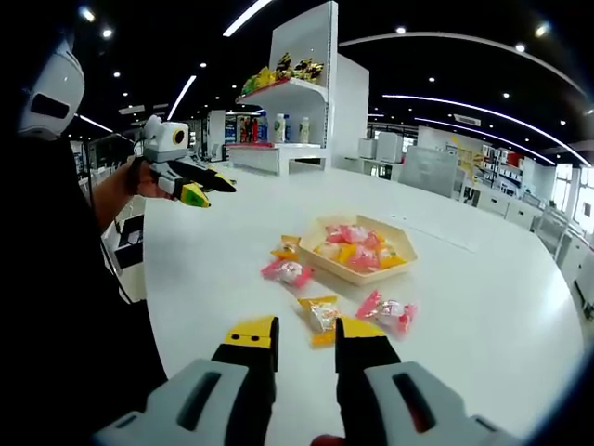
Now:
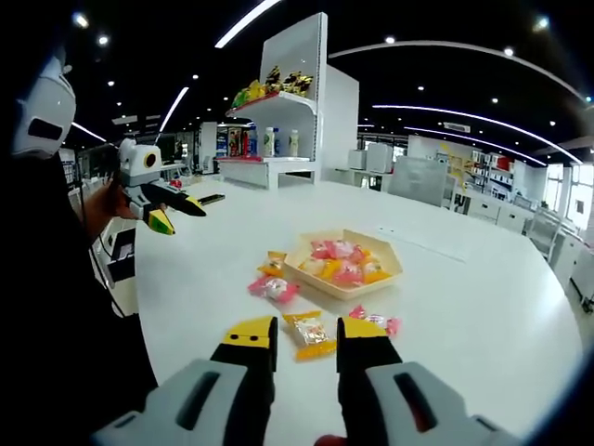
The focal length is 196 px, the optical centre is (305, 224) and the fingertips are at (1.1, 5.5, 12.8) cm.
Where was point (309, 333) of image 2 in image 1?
[326, 317]
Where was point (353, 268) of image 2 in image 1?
[368, 253]
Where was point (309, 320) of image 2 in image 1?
[325, 304]
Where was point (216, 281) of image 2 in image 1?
[228, 264]
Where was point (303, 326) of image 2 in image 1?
[319, 310]
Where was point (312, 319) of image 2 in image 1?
[328, 304]
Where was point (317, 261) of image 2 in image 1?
[332, 245]
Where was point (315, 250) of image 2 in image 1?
[329, 234]
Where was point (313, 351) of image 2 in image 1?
[329, 337]
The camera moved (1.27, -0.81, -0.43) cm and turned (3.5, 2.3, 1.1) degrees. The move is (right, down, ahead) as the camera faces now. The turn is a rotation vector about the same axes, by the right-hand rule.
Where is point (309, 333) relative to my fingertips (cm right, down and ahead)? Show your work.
Same point in image 1: (326, 317)
Lens distortion: too large to triangulate
Depth by eye: about 19.2 cm
Right of the camera: about 0.5 cm
Down from the camera: about 12.0 cm
From the fingertips = (right, down, depth) - fingertips = (0.5, 12.0, 19.2) - (1.1, 5.5, 12.8) = (-0.6, 6.5, 6.4) cm
Between the fingers? no
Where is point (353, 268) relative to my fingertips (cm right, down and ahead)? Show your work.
Same point in image 1: (368, 253)
Lens distortion: small
Corrected for the turn = (368, 253) rotated by (-3.5, -2.3, -1.1) degrees = (361, 264)
Shift in x = 361 - 353 = 8 px, too small to triangulate
Depth by eye: about 30.0 cm
Right of the camera: about 7.7 cm
Down from the camera: about 7.1 cm
From the fingertips = (right, down, depth) - fingertips = (7.7, 7.1, 30.0) - (1.1, 5.5, 12.8) = (6.6, 1.6, 17.2) cm
Between the fingers? no
